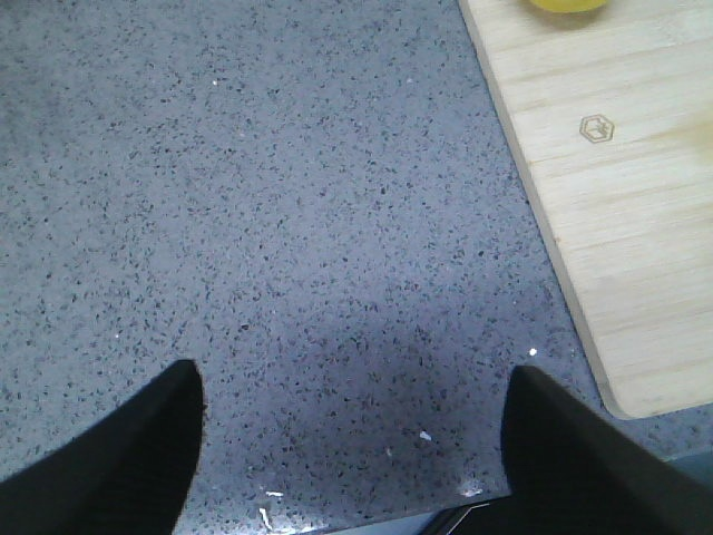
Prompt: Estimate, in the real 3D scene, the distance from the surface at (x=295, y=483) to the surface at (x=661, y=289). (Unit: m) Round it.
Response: approximately 0.19 m

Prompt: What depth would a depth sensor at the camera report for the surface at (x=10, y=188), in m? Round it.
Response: approximately 0.31 m

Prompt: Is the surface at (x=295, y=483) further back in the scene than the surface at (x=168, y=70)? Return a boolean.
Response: false

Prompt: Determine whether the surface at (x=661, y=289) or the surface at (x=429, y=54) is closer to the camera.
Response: the surface at (x=661, y=289)

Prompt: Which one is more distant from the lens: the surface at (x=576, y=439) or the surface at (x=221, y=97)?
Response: the surface at (x=221, y=97)

